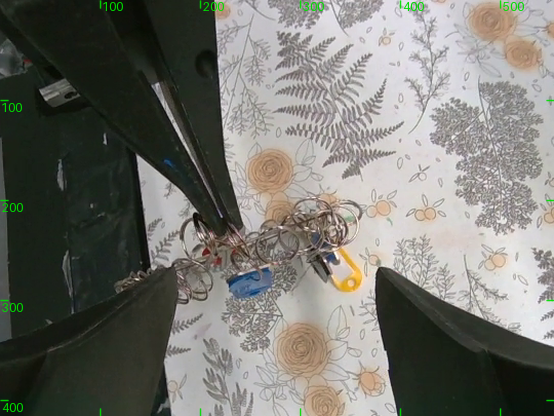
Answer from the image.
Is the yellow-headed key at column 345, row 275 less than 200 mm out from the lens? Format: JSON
{"estimate": false}
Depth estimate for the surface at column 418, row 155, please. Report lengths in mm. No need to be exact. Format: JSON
{"estimate_mm": 332}
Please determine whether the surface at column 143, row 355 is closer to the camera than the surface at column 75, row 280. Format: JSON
{"estimate": true}
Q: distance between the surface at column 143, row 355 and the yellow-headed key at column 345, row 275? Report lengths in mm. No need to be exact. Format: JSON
{"estimate_mm": 220}
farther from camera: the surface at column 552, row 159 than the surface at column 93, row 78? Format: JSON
{"estimate": true}
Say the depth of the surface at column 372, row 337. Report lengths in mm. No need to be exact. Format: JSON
{"estimate_mm": 297}
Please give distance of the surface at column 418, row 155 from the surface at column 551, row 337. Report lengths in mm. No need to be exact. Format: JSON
{"estimate_mm": 167}
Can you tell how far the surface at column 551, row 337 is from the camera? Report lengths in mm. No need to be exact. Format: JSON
{"estimate_mm": 283}
